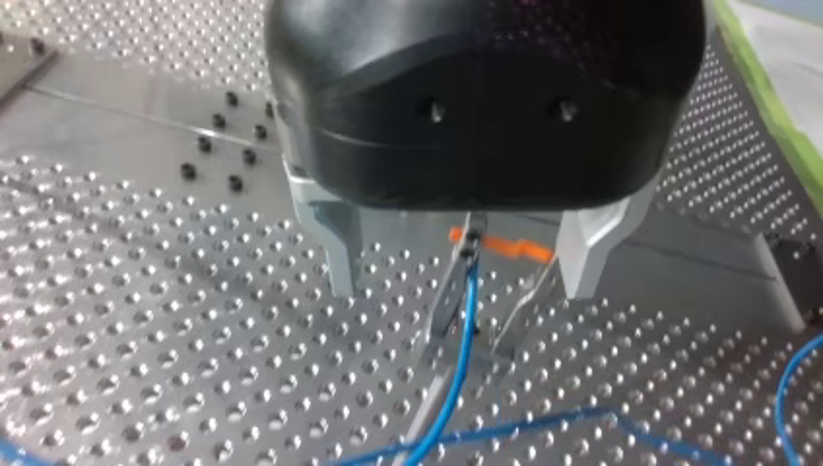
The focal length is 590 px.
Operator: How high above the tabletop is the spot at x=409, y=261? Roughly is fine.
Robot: 0.00 meters
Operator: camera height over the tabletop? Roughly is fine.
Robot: 0.27 meters
